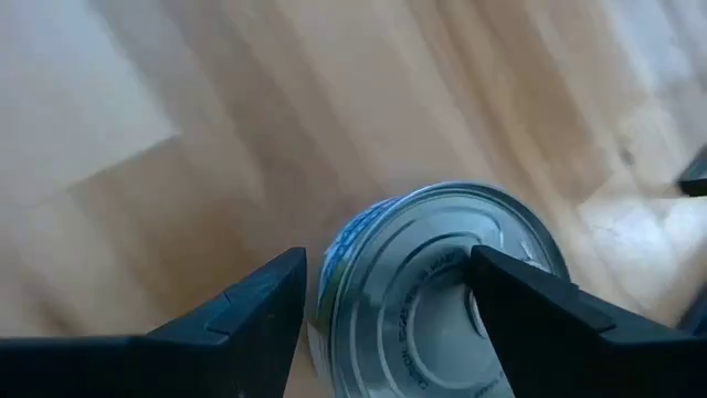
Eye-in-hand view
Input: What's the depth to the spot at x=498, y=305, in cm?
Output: I'd estimate 8.9 cm.
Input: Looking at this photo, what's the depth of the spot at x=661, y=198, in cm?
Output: About 19.3 cm.
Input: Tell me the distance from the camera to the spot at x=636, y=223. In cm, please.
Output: Somewhere near 18.4 cm.
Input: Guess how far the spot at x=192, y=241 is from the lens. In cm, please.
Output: 11.0 cm from the camera.
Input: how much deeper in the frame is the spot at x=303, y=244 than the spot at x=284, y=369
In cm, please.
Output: Around 3.8 cm, I think.
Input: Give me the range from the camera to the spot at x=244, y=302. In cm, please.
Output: It's about 7.0 cm away.
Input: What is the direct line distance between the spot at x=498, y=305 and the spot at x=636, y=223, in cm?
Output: About 14.5 cm.
